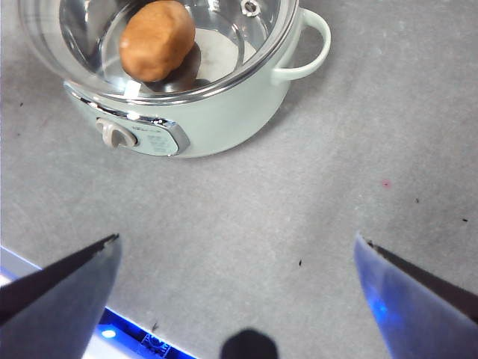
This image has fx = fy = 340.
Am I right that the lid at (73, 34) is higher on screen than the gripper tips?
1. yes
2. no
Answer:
1
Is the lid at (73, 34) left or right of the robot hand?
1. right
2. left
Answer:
2
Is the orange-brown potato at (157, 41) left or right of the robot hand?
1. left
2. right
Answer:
1
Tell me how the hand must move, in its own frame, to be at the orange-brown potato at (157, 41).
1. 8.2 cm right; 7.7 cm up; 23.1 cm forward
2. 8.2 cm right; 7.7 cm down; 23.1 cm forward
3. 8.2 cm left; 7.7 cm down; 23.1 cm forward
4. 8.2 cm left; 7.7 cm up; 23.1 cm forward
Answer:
4
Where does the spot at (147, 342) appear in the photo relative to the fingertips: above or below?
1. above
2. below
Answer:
2
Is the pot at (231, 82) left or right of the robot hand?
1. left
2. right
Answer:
1
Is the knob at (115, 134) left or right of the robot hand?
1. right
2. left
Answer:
2
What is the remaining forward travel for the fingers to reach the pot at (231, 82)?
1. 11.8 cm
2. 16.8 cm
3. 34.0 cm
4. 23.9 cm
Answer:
2
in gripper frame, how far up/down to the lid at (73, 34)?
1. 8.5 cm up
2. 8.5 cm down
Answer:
1
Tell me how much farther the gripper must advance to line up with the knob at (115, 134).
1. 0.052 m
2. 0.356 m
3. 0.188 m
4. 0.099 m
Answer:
3
